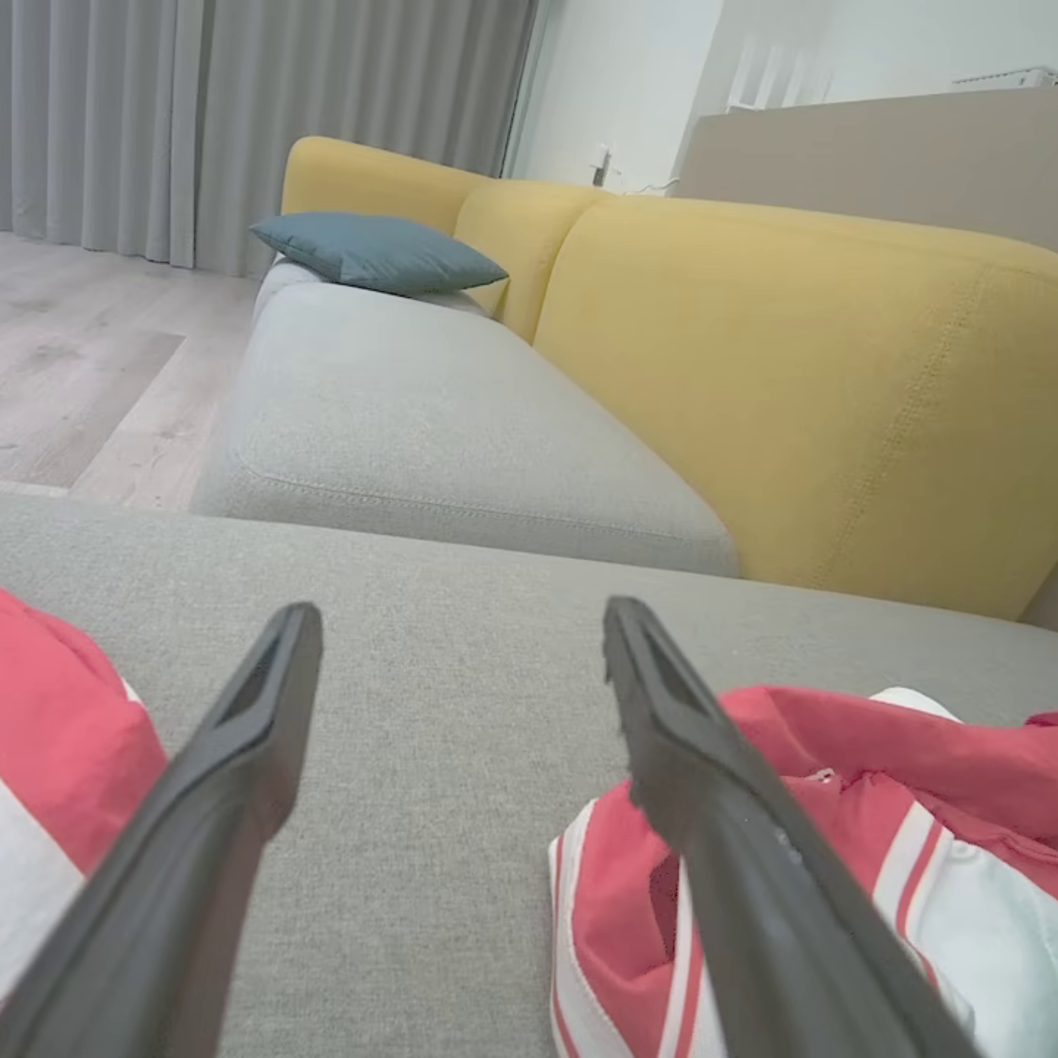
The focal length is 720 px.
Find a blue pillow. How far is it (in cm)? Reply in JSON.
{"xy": [388, 254], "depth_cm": 162.9}
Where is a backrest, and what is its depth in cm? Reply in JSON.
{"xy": [877, 376], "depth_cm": 67.3}
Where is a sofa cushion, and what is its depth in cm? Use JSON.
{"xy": [407, 431], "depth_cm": 73.4}
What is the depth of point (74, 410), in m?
1.525
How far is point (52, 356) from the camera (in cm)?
180.3
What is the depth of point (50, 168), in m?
3.114
